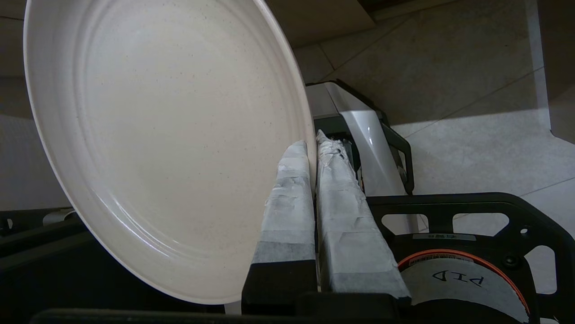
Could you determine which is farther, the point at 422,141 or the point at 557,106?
the point at 422,141

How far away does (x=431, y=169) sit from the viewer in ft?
3.416

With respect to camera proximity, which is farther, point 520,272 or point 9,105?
point 9,105

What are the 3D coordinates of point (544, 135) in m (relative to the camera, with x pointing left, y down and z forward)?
(-0.789, -0.082, 0.872)

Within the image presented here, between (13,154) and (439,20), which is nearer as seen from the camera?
(13,154)

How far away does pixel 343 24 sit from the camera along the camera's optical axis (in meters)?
0.844

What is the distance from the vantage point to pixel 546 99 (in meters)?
0.839

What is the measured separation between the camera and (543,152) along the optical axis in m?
0.887

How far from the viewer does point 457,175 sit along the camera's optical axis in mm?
1010

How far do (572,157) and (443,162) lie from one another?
1.155ft

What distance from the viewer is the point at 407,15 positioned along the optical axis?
0.928m

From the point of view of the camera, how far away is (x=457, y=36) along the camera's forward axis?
890 mm

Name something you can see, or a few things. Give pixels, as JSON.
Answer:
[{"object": "off-white plate", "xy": [166, 134]}]

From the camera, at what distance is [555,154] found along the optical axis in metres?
0.875

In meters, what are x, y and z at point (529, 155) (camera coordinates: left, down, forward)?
(-0.769, -0.023, 0.903)

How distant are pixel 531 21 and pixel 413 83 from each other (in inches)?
13.55

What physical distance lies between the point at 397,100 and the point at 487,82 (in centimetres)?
27.2

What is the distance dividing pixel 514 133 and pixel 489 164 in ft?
0.390
